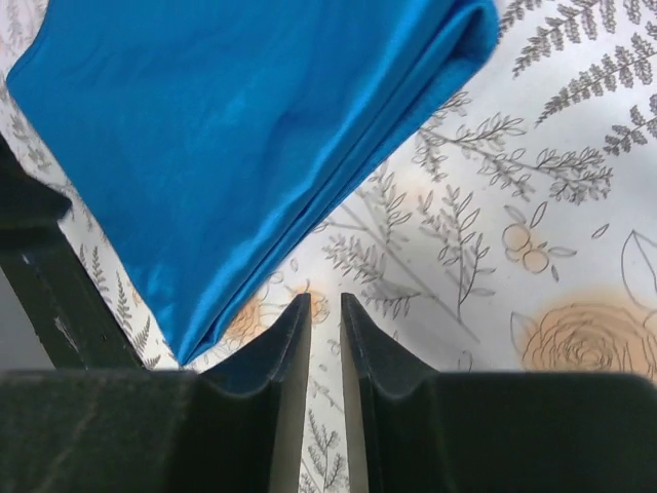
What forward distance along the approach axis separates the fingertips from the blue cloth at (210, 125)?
Roughly 9.9cm.
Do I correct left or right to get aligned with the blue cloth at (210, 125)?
Left.
